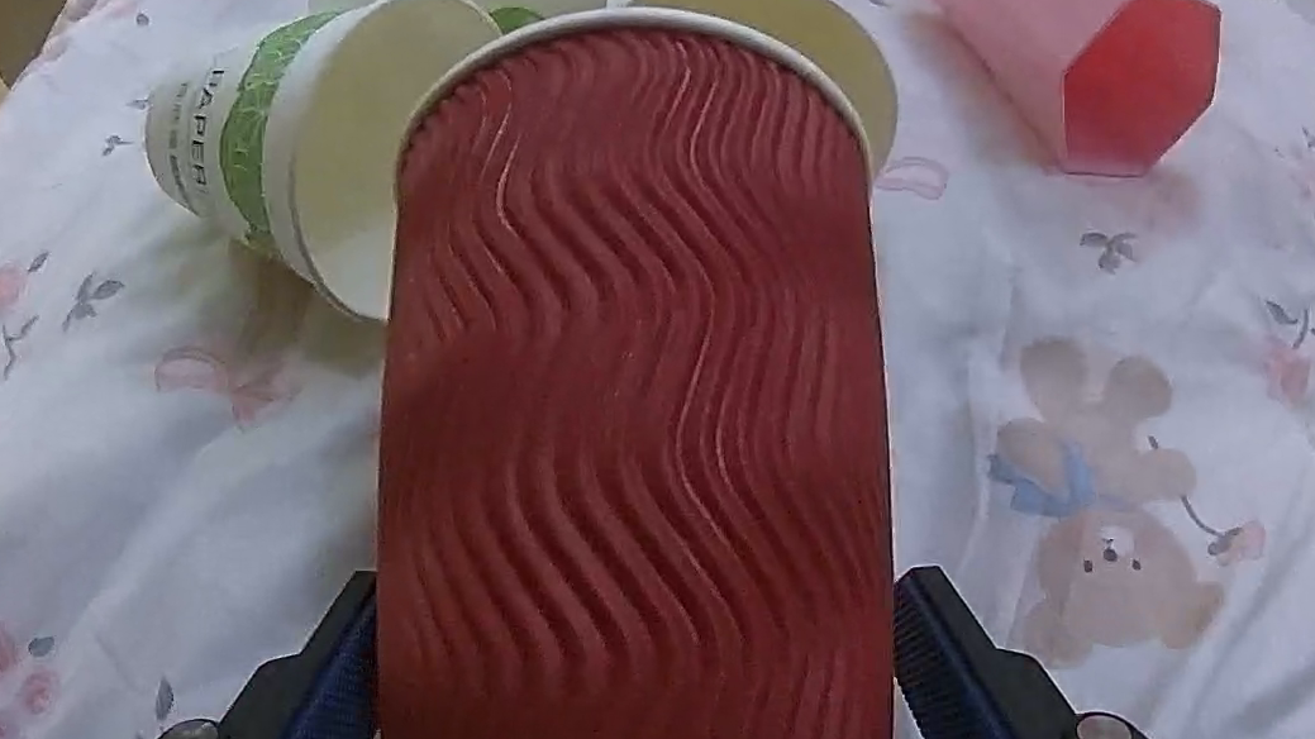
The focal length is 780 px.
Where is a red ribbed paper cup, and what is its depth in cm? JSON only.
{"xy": [637, 537], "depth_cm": 7.8}
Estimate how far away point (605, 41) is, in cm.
10.1
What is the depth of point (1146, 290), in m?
0.170
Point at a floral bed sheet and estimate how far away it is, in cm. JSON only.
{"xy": [1314, 322], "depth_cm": 16.0}
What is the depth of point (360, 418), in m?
0.159
